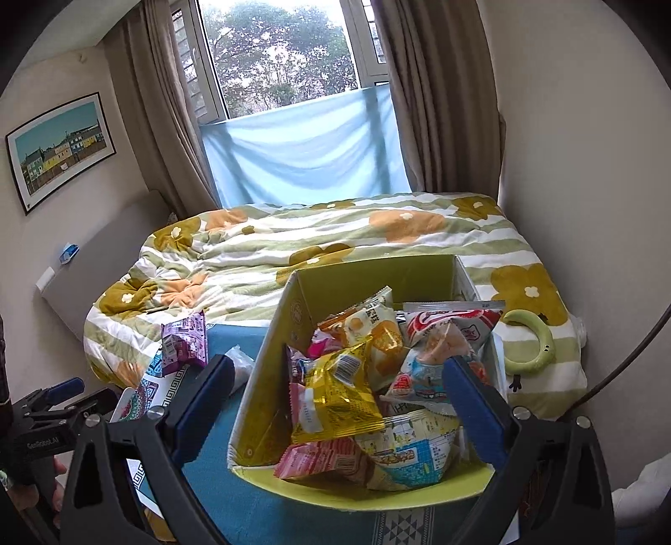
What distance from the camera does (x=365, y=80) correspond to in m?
1.06

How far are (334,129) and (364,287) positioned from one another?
1252 millimetres

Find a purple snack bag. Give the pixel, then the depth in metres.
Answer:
(184, 343), 0.400 metres

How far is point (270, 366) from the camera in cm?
27.9

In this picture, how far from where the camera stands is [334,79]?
42.63 inches

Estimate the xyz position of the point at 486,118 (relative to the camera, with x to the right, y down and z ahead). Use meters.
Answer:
(0.740, -0.832, 0.910)

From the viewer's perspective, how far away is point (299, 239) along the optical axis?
1035mm

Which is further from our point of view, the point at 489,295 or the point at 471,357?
the point at 489,295

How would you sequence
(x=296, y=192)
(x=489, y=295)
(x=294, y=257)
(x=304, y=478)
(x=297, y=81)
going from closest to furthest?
(x=304, y=478) < (x=489, y=295) < (x=294, y=257) < (x=297, y=81) < (x=296, y=192)

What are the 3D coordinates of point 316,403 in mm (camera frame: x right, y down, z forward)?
(-17, 95, 193)

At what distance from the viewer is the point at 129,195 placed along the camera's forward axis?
3.867 feet

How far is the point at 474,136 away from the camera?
101.3cm

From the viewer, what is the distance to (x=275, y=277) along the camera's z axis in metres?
0.91

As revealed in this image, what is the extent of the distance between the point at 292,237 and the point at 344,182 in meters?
0.62

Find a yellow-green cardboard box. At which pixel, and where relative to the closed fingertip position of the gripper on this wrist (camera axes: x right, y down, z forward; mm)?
(285,318), offset (-69, 6, 204)

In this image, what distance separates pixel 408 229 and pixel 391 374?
0.76 meters

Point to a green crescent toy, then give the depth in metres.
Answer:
[547, 348], 0.433 metres

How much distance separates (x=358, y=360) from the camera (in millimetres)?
235

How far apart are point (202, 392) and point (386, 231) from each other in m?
0.92
